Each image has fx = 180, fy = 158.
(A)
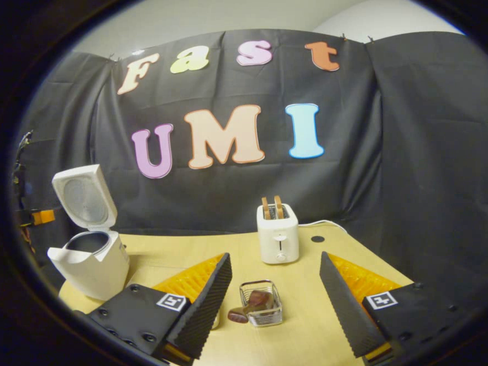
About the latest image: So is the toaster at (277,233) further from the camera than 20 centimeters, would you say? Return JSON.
{"result": true}
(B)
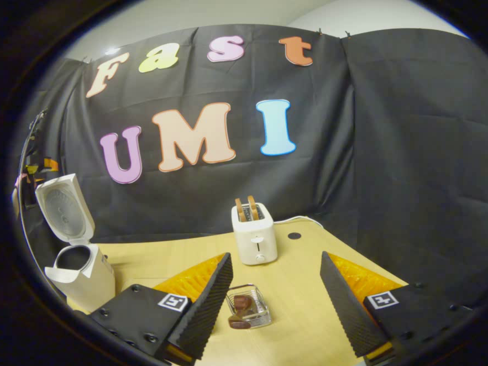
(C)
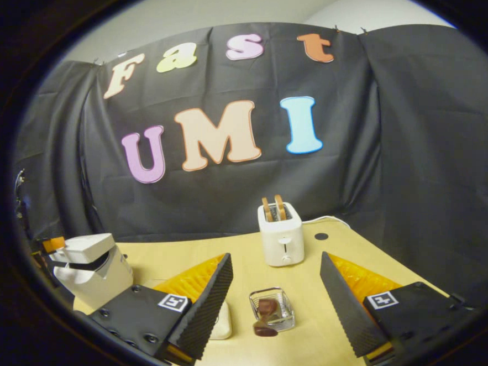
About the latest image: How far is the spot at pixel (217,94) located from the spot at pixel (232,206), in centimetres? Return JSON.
{"result_cm": 61.0}
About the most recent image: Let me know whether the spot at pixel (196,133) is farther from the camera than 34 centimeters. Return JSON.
{"result": true}
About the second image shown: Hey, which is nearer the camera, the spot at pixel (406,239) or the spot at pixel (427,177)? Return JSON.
{"result": "spot at pixel (427,177)"}
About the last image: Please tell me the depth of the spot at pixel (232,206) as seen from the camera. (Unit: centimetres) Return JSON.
{"result_cm": 83.6}
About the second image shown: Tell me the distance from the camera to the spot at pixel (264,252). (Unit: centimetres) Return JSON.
{"result_cm": 50.9}
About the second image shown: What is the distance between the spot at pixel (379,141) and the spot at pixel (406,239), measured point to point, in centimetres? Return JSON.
{"result_cm": 57.8}
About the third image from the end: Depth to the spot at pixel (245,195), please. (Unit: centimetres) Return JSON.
{"result_cm": 84.6}
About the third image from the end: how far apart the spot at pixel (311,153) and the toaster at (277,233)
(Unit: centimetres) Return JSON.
{"result_cm": 49.2}
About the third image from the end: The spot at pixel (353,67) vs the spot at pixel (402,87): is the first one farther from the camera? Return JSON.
{"result": true}
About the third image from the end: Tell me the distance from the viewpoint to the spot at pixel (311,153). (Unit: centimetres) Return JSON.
{"result_cm": 77.9}
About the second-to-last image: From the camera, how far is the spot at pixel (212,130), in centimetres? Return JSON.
{"result_cm": 77.8}
